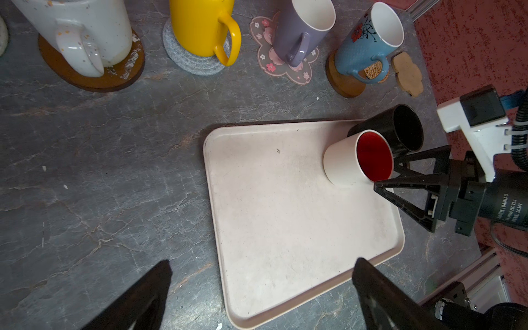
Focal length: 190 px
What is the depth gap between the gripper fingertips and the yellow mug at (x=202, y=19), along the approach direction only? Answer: 222 mm more.
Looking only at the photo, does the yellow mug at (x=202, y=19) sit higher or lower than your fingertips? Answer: The yellow mug at (x=202, y=19) is higher in the photo.
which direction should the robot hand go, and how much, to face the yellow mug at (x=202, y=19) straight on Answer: You'd go 74 mm to the left and 134 mm up.
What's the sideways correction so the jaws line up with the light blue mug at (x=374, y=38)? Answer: That's 193 mm to the right.
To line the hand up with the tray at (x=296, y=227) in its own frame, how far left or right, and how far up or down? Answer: In gripper coordinates, pointing the fingers straight at the tray at (x=296, y=227) calls for a shift of 58 mm to the right and 145 mm down.
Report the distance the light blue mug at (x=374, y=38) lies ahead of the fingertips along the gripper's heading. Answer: Around 309 mm forward.
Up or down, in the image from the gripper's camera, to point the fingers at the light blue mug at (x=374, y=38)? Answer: Go up.
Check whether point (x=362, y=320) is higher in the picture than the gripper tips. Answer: No.
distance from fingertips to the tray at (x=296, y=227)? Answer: Distance is 233 mm.
